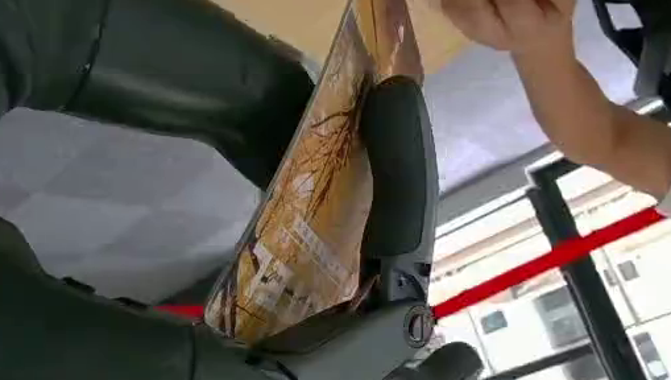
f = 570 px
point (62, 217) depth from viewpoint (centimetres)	211.7
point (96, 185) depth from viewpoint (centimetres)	198.9
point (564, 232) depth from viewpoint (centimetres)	300.3
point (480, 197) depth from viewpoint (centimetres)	306.8
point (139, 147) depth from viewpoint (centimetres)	185.7
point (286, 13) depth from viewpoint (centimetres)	44.0
